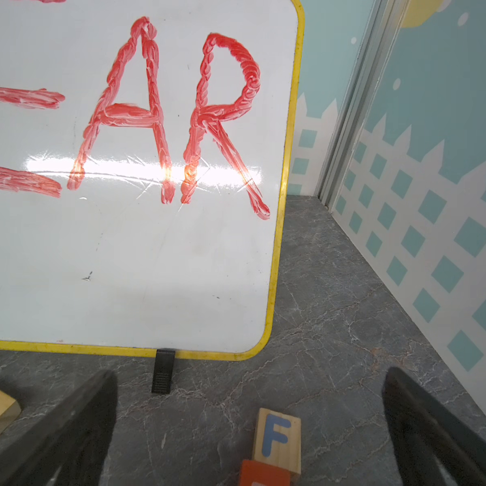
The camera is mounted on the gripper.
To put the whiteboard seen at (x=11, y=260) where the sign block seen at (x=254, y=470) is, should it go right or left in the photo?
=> right
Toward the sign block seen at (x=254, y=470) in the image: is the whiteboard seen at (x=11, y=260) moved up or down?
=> down
